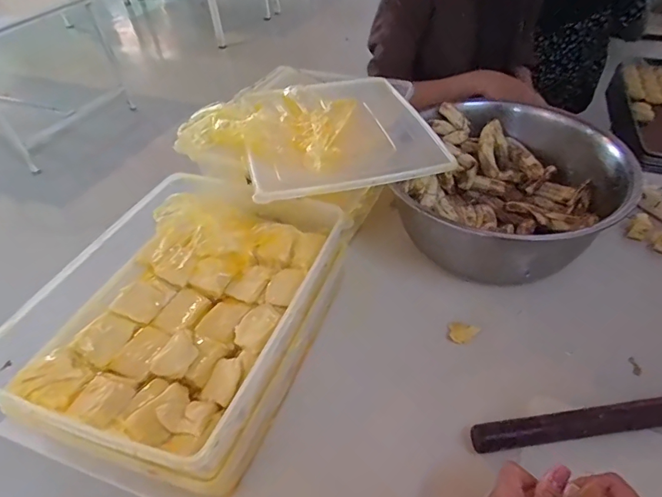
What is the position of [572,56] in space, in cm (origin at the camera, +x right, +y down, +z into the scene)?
(66.5, -53.0, 115.1)

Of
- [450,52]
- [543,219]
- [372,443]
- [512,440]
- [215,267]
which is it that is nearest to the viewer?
[512,440]

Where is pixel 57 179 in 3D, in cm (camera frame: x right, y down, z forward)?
(-143.7, -36.7, 244.9)

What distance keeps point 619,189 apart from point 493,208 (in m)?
0.200

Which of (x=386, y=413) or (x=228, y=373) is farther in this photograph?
(x=386, y=413)

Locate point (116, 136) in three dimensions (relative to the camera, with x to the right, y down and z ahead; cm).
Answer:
(-119.9, -63.3, 257.8)

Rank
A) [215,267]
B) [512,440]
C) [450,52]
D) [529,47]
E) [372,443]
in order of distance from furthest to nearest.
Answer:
[529,47], [450,52], [215,267], [372,443], [512,440]

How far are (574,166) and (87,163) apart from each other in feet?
8.283

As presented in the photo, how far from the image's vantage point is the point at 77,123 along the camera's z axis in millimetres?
2512

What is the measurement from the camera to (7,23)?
1.986 meters

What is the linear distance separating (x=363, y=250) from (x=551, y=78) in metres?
0.963

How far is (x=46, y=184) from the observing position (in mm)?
2369

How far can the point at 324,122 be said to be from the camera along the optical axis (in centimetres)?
70.1

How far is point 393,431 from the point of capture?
548 millimetres

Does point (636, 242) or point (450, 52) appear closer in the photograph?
point (636, 242)

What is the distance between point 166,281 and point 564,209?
2.033 ft

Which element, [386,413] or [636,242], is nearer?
[386,413]

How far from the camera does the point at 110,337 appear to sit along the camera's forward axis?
0.539 m

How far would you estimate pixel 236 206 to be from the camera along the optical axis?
67.6 centimetres

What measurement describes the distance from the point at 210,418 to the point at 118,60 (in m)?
2.398

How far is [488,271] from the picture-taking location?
0.624m

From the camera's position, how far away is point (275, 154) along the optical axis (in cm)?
64.5

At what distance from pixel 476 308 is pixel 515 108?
36.9cm
